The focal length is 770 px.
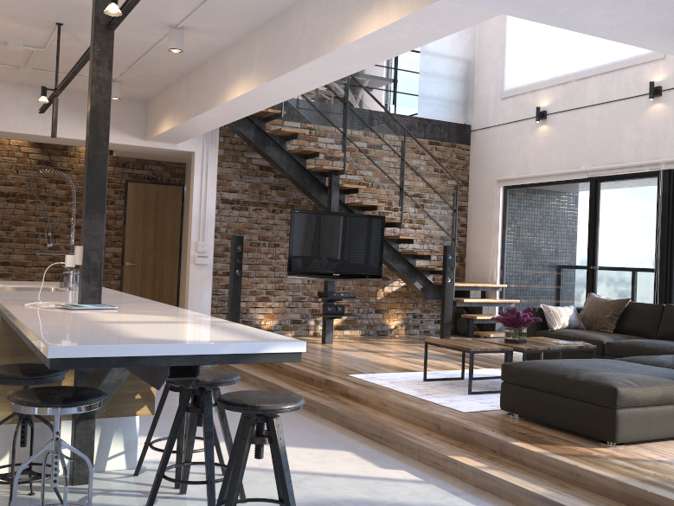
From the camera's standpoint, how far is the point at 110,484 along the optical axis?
3.94m

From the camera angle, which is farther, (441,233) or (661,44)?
(441,233)

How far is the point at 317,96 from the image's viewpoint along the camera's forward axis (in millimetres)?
8570

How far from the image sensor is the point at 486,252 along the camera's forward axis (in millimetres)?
10334

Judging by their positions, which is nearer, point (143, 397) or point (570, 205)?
point (143, 397)

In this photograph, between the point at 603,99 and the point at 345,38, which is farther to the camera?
the point at 603,99

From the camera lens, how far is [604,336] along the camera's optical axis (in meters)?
7.11

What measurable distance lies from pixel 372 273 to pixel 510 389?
4.08 m

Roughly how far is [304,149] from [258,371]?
8.74 feet

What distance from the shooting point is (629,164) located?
26.7ft

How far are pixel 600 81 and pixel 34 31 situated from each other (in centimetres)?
596

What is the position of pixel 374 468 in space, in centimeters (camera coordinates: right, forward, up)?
(21, 441, -123)

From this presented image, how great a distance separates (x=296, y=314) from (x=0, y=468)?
602 cm

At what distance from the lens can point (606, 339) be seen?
6951 mm

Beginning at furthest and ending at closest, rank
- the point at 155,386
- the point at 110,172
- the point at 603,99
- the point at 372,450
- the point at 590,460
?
the point at 110,172 → the point at 603,99 → the point at 372,450 → the point at 590,460 → the point at 155,386

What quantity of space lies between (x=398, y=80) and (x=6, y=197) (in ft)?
17.2

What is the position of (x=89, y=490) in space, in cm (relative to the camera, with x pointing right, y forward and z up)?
(-97, 306, -93)

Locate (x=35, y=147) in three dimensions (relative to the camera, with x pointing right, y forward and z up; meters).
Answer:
(-3.81, 9.79, 1.33)

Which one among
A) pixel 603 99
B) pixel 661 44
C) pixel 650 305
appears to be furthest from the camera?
pixel 603 99

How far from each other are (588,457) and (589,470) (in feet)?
0.85

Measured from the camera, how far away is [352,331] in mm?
9923

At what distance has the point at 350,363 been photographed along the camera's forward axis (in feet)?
23.9

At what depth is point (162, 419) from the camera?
217 inches
